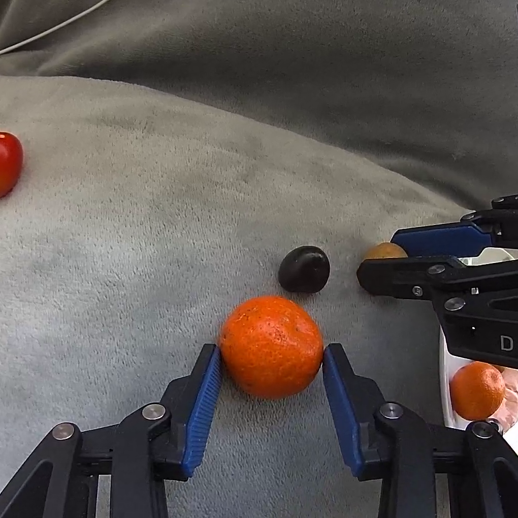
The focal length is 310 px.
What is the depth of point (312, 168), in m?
0.181
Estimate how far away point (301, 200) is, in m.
0.169
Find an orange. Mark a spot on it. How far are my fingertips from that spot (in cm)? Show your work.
Where the fingertips would meet: pixel (272, 352), depth ~ 13.1 cm
Orange: pixel (271, 345), depth ~ 10.4 cm
Forward = object depth - fingertip depth = 10.4 - 13.1 = -2.7 cm
Right of the fingertips ~ 0.0 cm
Down from the fingertips ~ -0.9 cm
Total distance = sqrt(forward**2 + right**2 + down**2) = sqrt((-2.7)**2 + 0.0**2 + (-0.9)**2) = 2.8 cm
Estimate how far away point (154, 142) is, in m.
0.146
